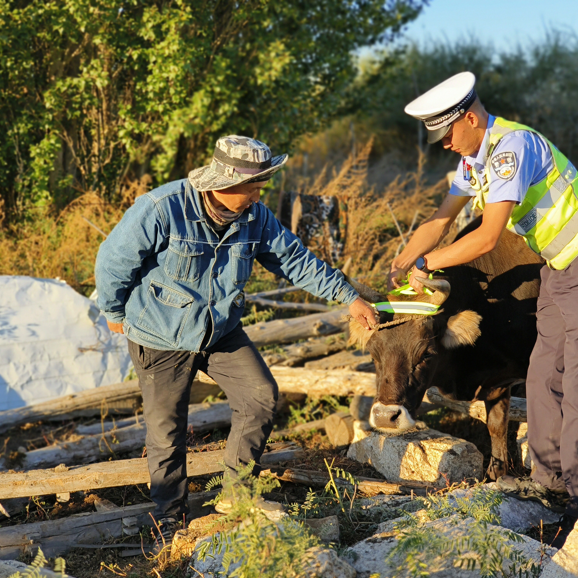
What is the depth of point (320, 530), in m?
3.54
